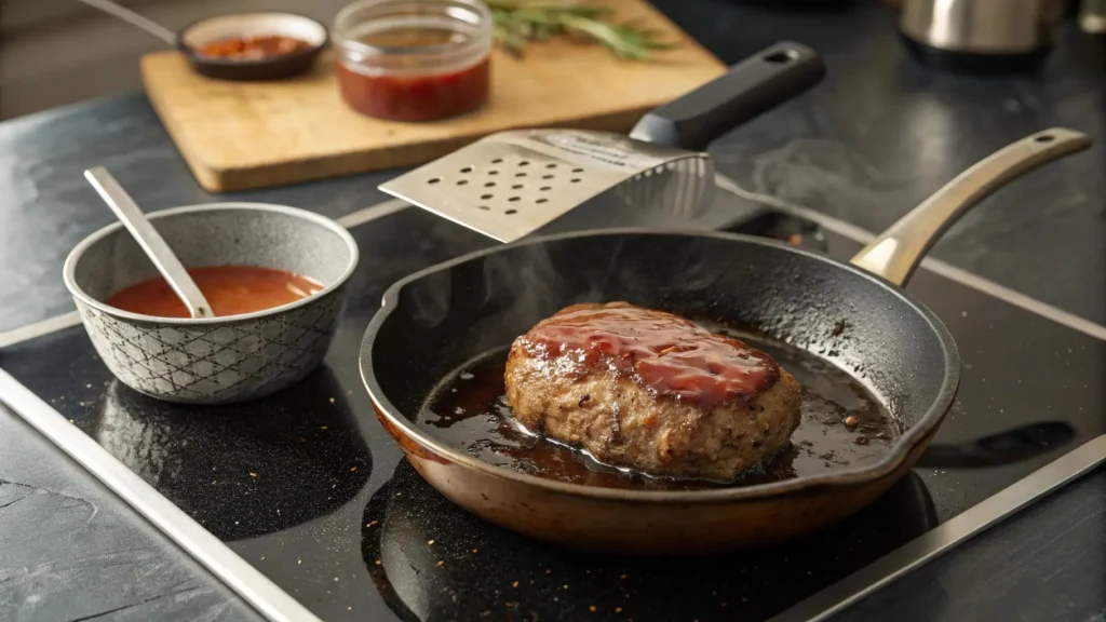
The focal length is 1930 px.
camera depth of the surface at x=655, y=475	779 mm
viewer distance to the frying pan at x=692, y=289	917 mm
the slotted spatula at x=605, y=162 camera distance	918 mm
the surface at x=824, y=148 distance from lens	1169 mm
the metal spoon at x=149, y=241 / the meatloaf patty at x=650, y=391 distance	253 mm
